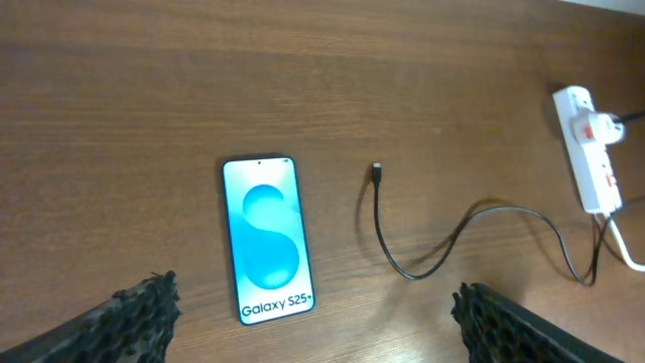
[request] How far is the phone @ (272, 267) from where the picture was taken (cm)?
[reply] Depth: 32.0 centimetres.
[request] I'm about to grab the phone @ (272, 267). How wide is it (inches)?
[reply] It's about 2.9 inches across.
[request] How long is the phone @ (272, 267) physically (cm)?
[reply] It comes to about 15.7 centimetres.
